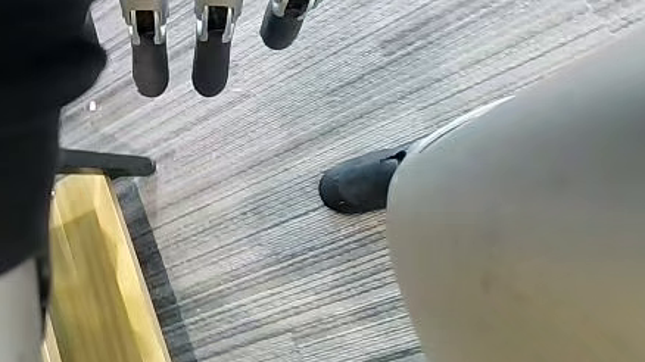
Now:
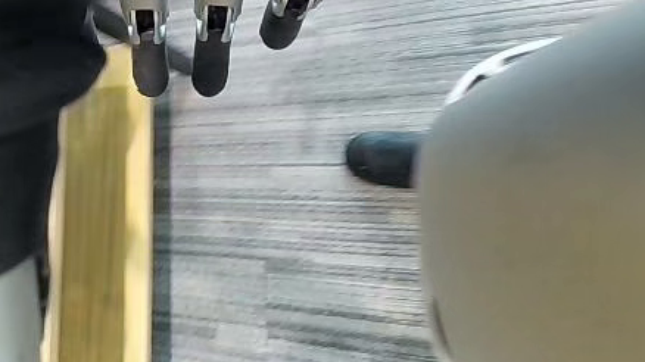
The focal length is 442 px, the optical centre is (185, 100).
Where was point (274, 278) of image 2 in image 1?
[307, 347]
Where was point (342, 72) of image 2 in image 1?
[286, 120]
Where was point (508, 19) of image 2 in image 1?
[404, 24]
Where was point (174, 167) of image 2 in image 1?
[168, 269]
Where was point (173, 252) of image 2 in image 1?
[197, 360]
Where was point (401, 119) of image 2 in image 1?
[355, 144]
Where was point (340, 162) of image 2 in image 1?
[319, 205]
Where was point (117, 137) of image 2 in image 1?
[100, 263]
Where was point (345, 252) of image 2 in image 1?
[360, 292]
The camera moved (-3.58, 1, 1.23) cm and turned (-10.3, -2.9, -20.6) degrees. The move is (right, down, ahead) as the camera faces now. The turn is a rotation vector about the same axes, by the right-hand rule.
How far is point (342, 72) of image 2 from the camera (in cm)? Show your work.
In image 1: (286, 120)
Lens distortion: small
With the camera's turn undone = (286, 120) rotated by (10.3, 2.9, 20.6) degrees = (310, 81)
Shift in x = 310 - 342 = -32 px
Pixels from centre = 310 - 185 = 125 px
Depth = (focal length * move right - pixels from centre * move ahead) / shift = (442 * (-3.58) - 125 * 1.23) / (-32) = (-1582.36 - 153.75) / (-32) = -1736.11 / (-32) = 54.3 cm
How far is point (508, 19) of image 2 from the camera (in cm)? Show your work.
In image 1: (404, 24)
Lens distortion: small
With the camera's turn undone = (404, 24) rotated by (10.3, 2.9, 20.6) degrees = (468, 30)
Shift in x = 468 - 508 = -40 px
Pixels from centre = 468 - 185 = 283 px
Depth = (focal length * move right - pixels from centre * move ahead) / shift = (442 * (-3.58) - 283 * 1.23) / (-40) = (-1582.36 - 348.09) / (-40) = -1930.45 / (-40) = 48.3 cm
